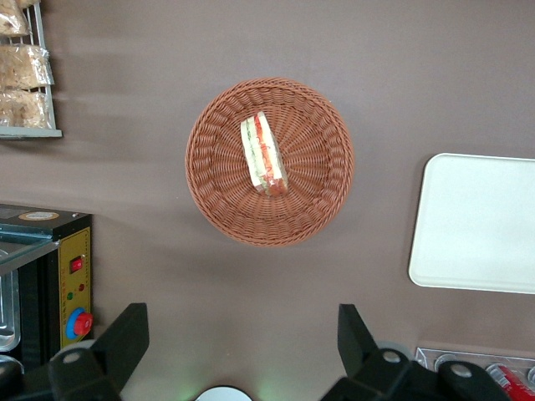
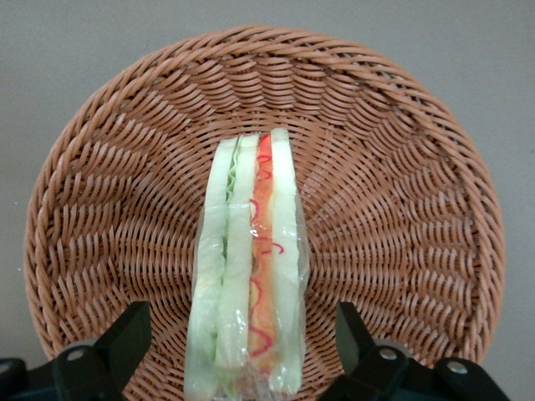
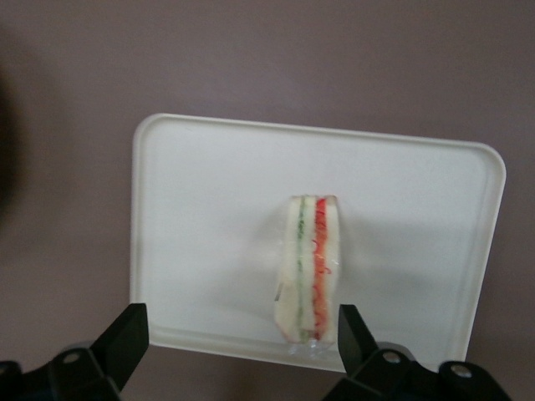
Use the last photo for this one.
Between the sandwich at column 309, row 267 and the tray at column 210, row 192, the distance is 13.7 cm.
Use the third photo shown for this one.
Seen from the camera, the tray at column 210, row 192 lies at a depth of 35.4 cm.
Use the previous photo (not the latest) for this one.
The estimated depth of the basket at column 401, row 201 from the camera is 23.5 cm.
